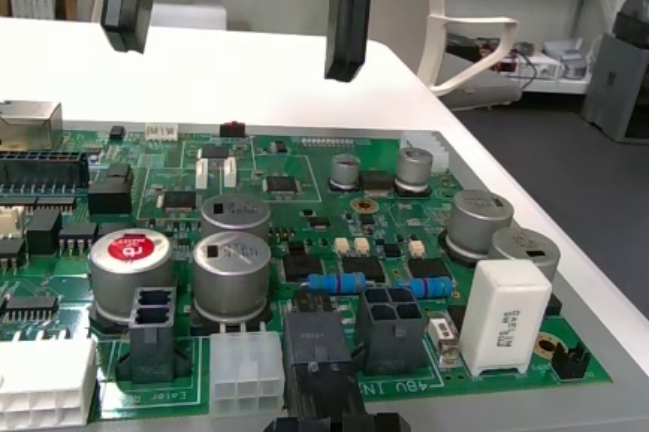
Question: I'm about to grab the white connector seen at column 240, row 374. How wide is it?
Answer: About 1.4cm

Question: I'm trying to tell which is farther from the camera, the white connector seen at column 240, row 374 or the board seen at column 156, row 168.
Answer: The board

